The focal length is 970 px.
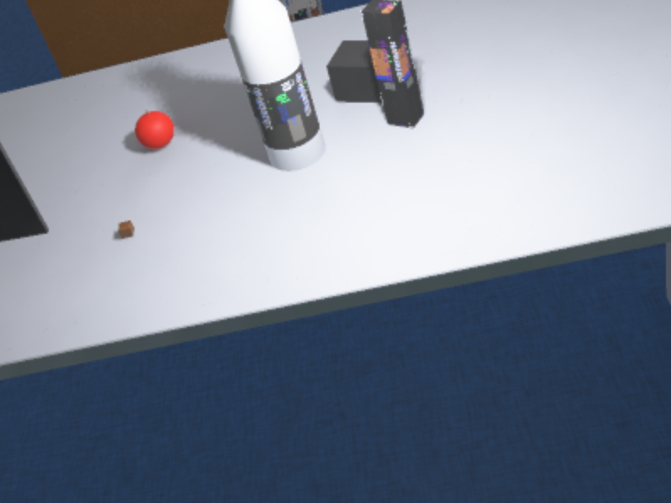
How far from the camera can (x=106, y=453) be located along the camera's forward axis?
2.37 metres

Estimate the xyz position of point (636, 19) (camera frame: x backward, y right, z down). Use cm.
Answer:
(-153.4, 47.3, -36.5)

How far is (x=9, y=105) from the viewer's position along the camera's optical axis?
180.3cm

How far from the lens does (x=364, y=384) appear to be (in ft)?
7.69

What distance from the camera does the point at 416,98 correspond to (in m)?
1.44

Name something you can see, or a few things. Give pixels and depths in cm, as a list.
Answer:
- box (392, 61): 138.3 cm
- bottle (273, 73): 133.4 cm

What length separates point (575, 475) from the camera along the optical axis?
203.4cm

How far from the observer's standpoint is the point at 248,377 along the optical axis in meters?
2.44

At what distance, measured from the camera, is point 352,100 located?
1540mm

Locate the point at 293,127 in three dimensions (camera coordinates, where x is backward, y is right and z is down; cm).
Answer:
(-139.5, -6.0, -17.9)

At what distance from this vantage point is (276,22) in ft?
4.26
